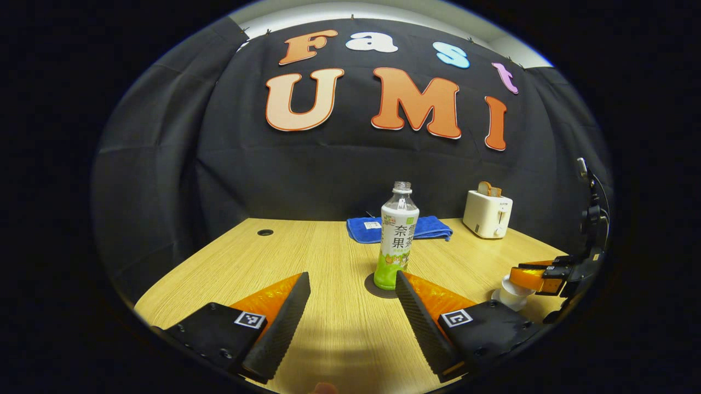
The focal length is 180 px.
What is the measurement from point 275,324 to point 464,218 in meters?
0.794

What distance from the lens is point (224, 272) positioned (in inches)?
11.28

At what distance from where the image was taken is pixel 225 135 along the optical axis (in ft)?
1.705

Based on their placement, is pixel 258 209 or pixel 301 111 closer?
pixel 301 111

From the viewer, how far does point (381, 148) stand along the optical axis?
0.581 meters

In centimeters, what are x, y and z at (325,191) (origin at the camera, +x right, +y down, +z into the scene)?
(-9.3, -4.1, 62.2)

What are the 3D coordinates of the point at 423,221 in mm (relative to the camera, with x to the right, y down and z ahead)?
(258, 84, 587)

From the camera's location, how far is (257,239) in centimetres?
46.9

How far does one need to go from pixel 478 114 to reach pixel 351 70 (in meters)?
0.583

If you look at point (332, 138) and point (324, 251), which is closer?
point (324, 251)

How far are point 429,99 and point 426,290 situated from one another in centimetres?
69.8

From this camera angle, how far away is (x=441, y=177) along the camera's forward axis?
0.618 m

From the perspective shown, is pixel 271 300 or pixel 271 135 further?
pixel 271 135

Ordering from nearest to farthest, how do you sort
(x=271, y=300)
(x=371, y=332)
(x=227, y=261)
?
(x=271, y=300)
(x=371, y=332)
(x=227, y=261)

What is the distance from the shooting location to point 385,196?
638 millimetres

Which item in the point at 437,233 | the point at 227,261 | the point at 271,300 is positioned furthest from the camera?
the point at 437,233

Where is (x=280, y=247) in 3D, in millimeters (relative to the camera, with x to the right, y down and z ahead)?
(-197, 145, 444)

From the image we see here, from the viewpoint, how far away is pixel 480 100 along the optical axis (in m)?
0.511

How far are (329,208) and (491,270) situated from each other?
1.891 feet

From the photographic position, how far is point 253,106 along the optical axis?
1.665 ft

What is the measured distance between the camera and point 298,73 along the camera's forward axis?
1.561 ft

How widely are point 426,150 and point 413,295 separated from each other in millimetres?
611

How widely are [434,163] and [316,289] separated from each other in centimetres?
60.4
